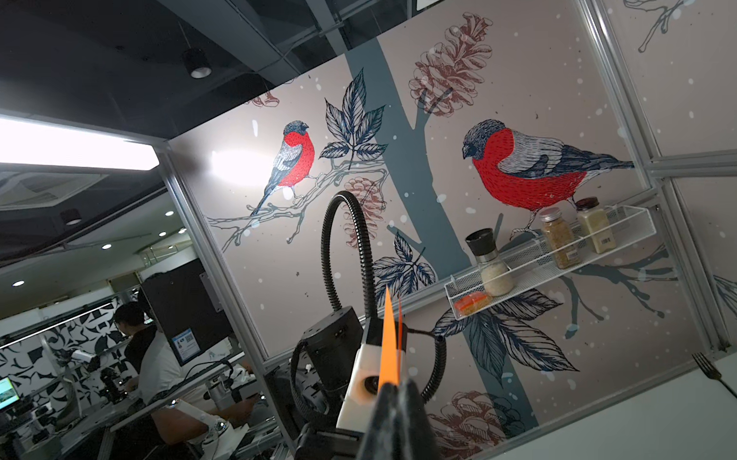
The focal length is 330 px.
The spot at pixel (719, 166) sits 54 centimetres from the camera.
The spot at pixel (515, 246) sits 77 centimetres from the camera.
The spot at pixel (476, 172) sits 76 centimetres from the camera.
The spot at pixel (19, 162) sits 49 centimetres from the camera.
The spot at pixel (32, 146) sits 51 centimetres from the camera.
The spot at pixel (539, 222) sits 75 centimetres from the camera.
